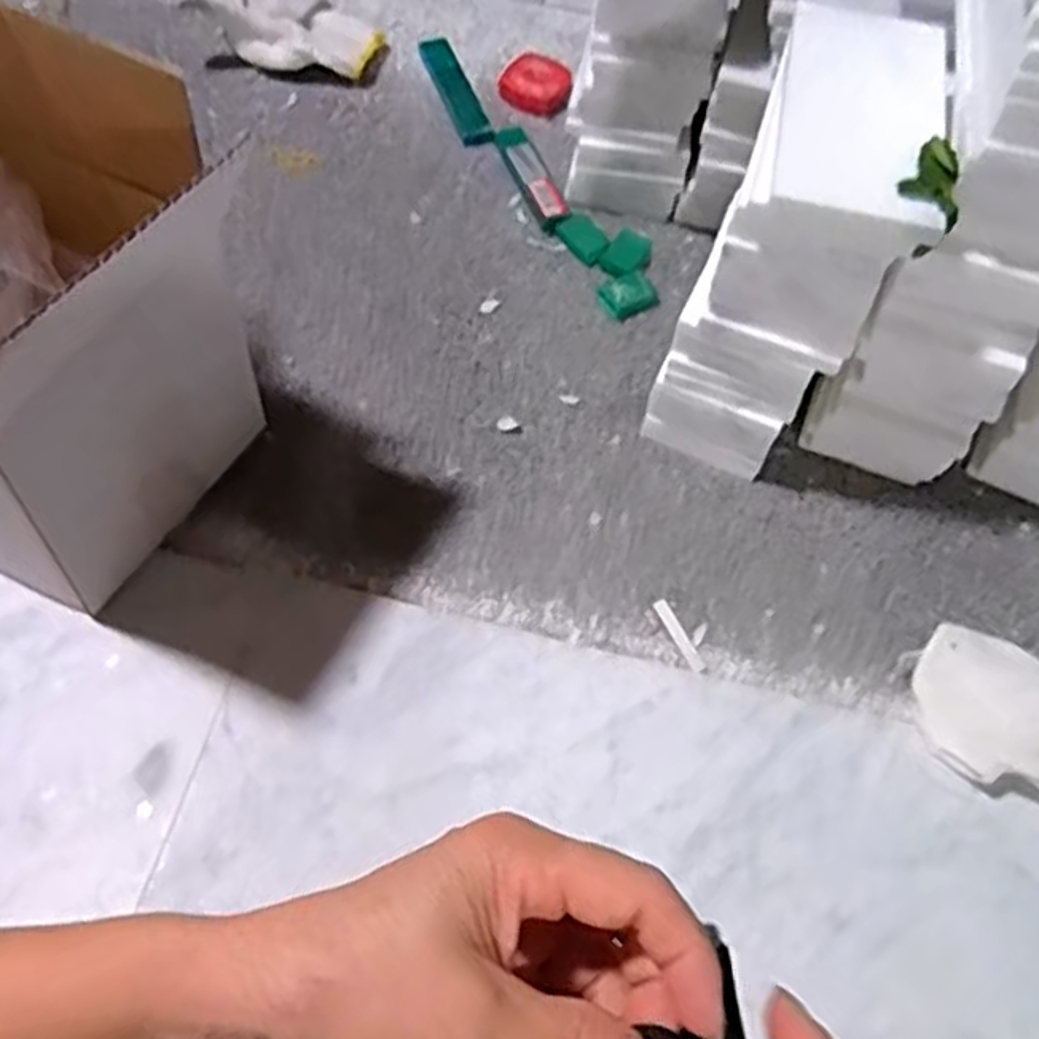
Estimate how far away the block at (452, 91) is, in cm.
76.5
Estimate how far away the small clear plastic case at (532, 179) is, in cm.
71.7
